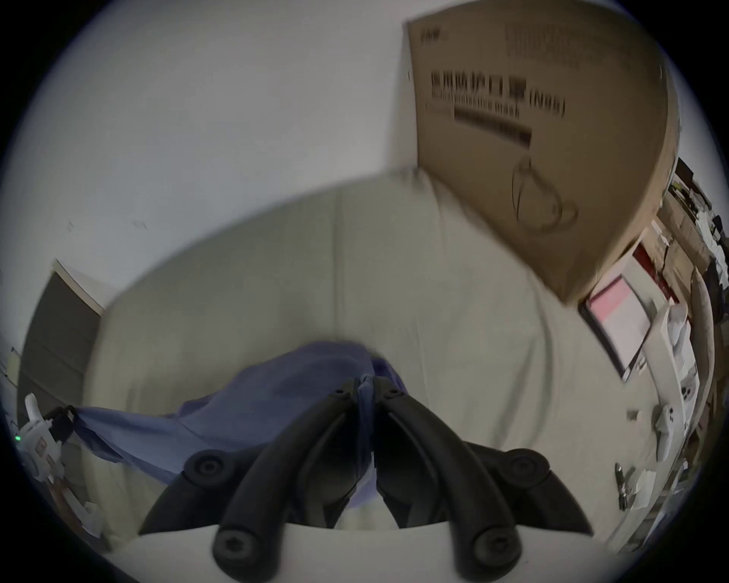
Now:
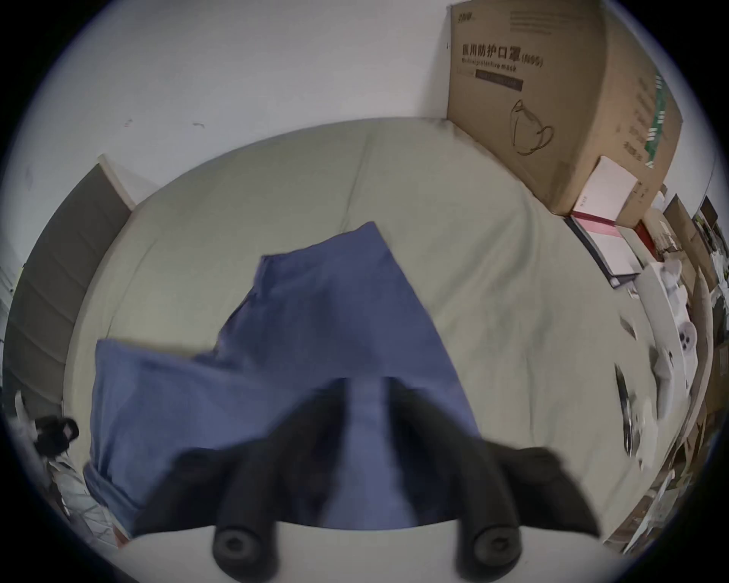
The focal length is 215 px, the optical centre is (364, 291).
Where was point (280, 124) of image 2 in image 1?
[228, 212]
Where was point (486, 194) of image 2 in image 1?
[498, 326]
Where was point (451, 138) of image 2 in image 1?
[433, 203]
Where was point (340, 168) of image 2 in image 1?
[308, 314]
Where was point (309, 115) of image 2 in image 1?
[258, 196]
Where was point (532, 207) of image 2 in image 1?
[549, 322]
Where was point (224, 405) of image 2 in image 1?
out of view
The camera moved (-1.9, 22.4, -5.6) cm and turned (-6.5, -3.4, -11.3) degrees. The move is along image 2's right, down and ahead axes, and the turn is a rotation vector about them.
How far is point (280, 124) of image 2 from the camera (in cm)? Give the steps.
In image 1: (228, 212)
Lens distortion: too large to triangulate
Estimated depth ≈ 57.9 cm
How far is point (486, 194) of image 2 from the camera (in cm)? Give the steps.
In image 1: (498, 326)
Lens distortion: too large to triangulate
Estimated depth ≈ 30.9 cm
